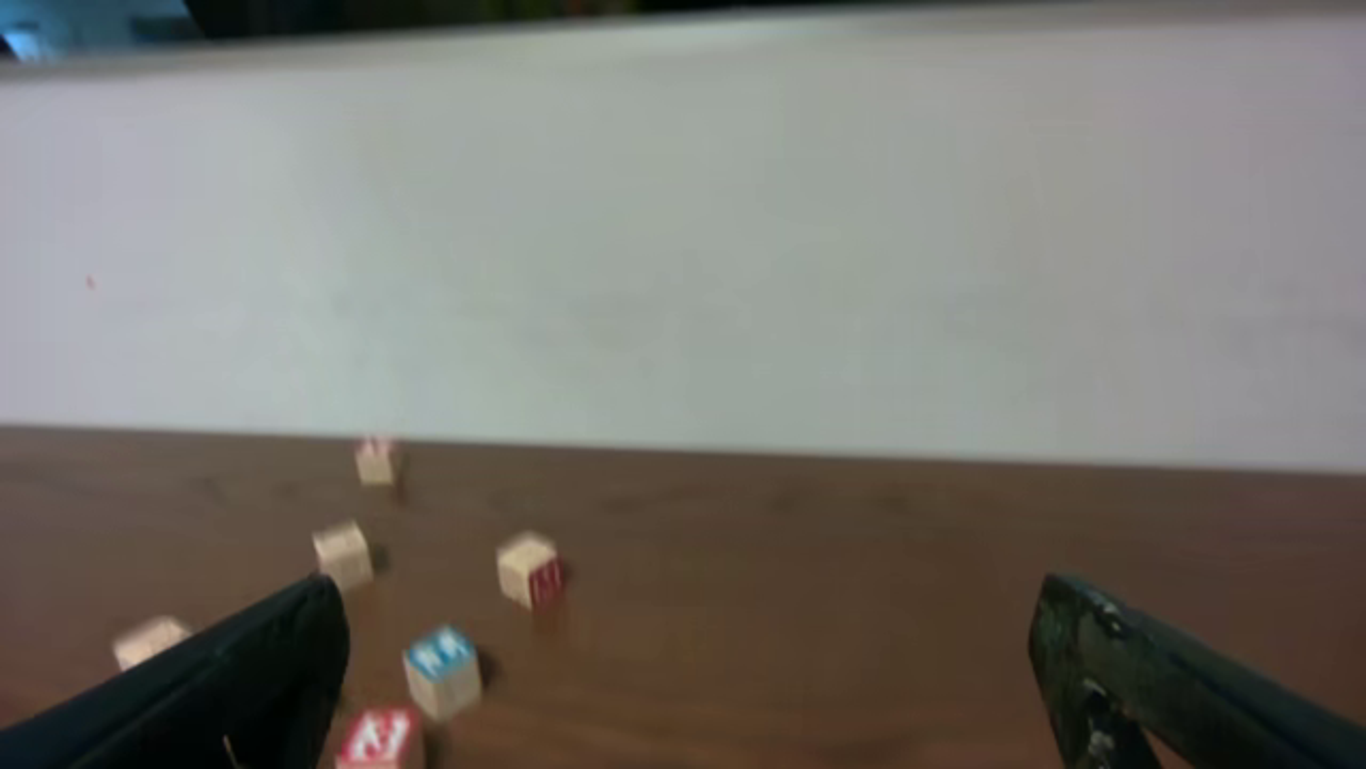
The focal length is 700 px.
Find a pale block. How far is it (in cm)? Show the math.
Pixel: (442, 680)
Opposite edges: (424, 636), (460, 707)
Size in the image = sqrt((460 - 424)^2 + (707 - 636)^2) = 80 px
True size: about 4.3 cm
Distance = focal length * true size / size in the image = 700 * 4.3 / 80 = 37.6 cm
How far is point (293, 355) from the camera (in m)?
0.678
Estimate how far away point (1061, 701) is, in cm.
8.8
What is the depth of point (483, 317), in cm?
62.9
